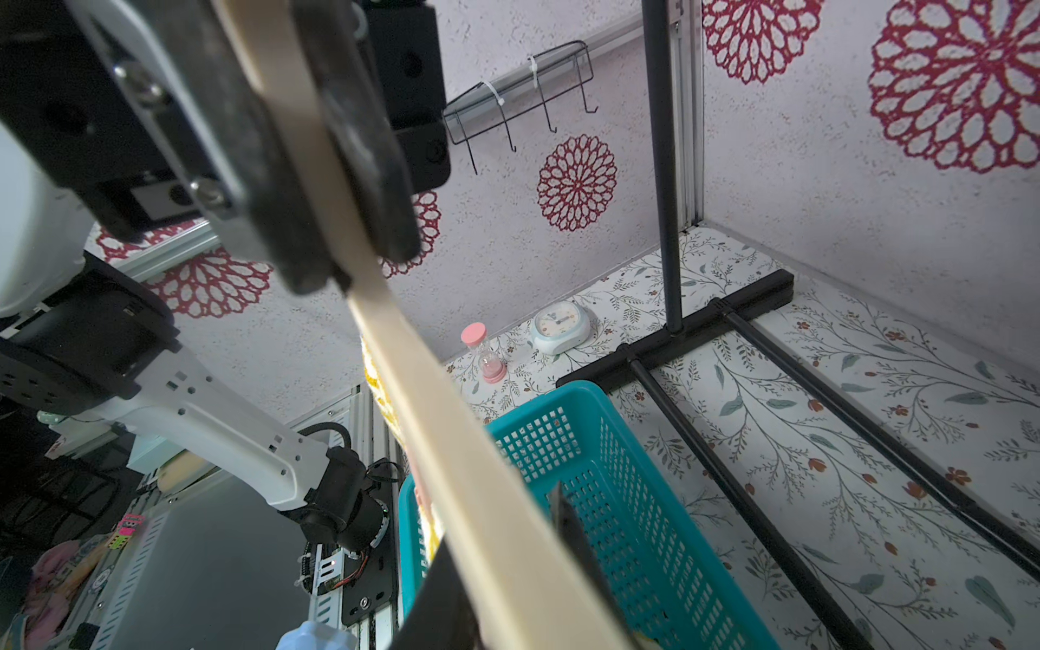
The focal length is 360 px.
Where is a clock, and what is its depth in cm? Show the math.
Pixel: (561, 326)
Edge pixels: (531, 341), (586, 313)
Span in the image = √((586 − 531)² + (341 − 313)²) = 62 px
Real span ≈ 10.8 cm
Depth = focal length × real span / span in the image = 360 × 10.8 / 62 = 62.7 cm
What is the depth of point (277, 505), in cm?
39.3
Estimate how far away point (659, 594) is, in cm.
35.7
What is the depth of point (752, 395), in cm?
47.6
